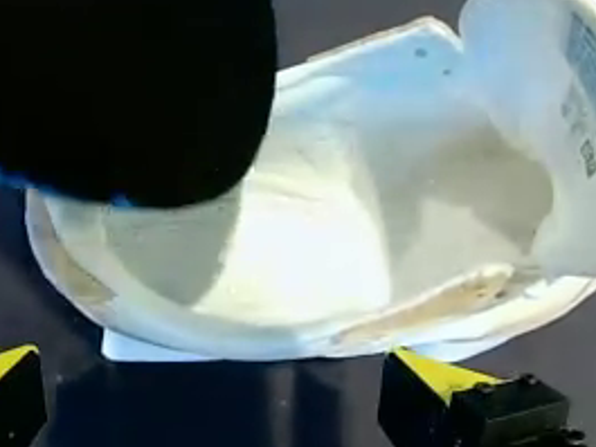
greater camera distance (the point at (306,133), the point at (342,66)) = the point at (306,133)
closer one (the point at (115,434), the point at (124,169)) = the point at (124,169)
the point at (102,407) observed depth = 18.9 centimetres
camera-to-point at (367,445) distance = 20.8 centimetres
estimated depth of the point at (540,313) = 18.5 centimetres
